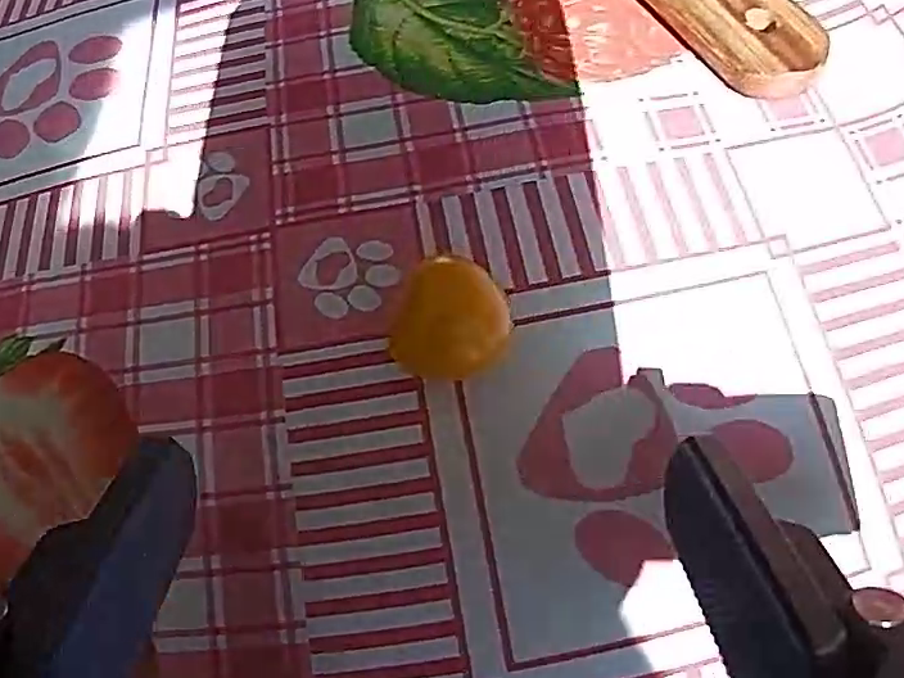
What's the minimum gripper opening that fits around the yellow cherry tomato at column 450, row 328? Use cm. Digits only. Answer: 1.9
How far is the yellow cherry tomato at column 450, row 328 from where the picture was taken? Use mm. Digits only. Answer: 131
